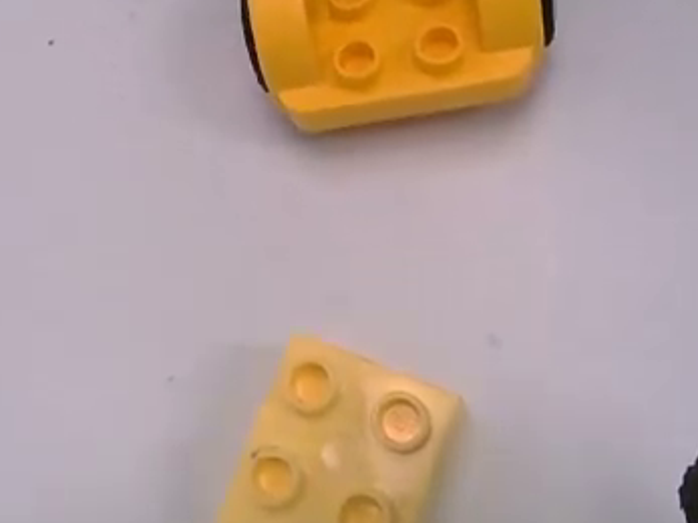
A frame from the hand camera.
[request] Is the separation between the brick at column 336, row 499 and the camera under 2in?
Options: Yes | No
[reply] No
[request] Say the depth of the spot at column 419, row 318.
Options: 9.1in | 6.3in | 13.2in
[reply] 6.3in
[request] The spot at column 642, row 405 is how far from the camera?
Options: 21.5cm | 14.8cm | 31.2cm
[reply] 14.8cm
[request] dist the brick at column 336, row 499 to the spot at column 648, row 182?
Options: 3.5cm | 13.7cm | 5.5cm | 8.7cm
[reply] 8.7cm
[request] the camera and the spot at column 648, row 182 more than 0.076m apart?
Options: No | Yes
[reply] Yes
